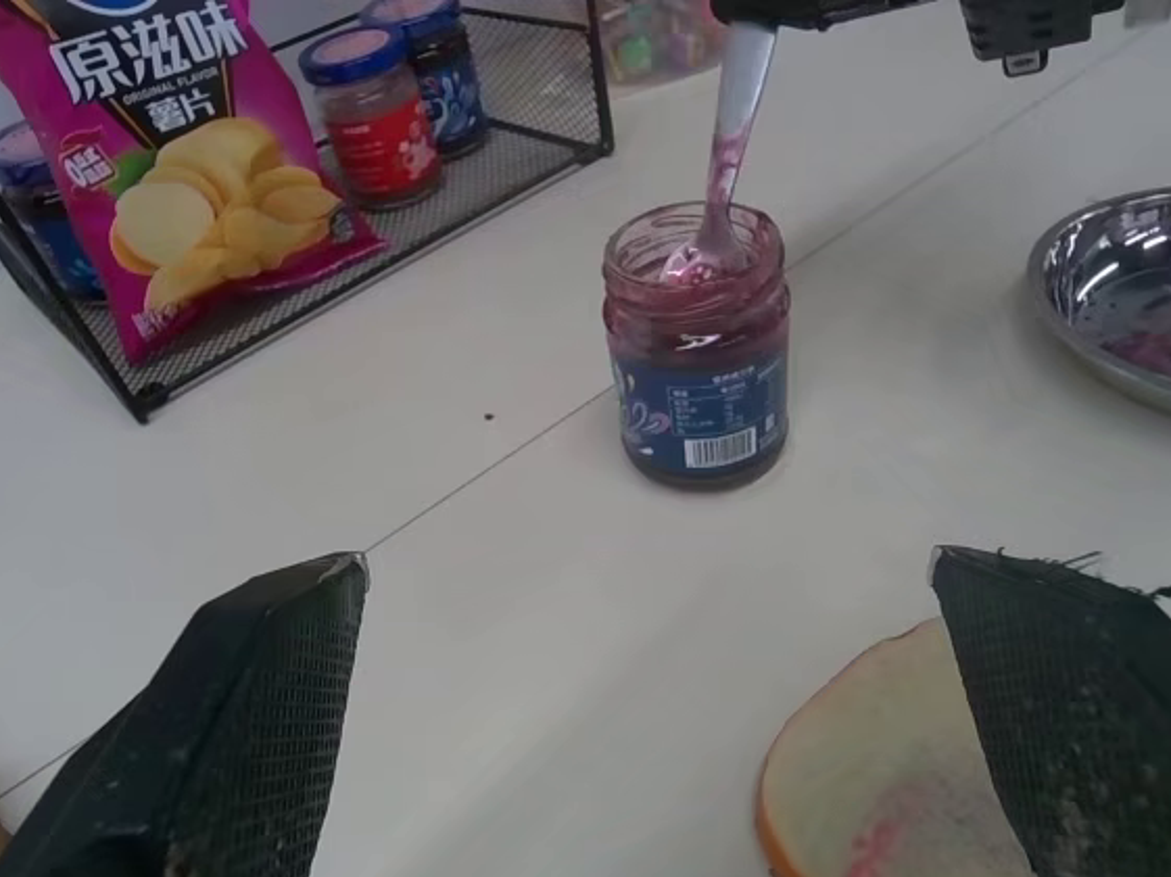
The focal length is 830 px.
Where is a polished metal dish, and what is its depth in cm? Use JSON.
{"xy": [1138, 280], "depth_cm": 30.5}
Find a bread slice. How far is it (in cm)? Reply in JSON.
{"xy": [883, 825], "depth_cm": 18.4}
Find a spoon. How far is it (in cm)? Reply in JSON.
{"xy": [702, 259], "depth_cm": 24.1}
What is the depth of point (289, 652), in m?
0.076
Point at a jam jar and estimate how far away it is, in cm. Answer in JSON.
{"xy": [698, 349], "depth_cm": 23.9}
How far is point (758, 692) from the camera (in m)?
0.226
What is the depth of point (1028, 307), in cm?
32.1
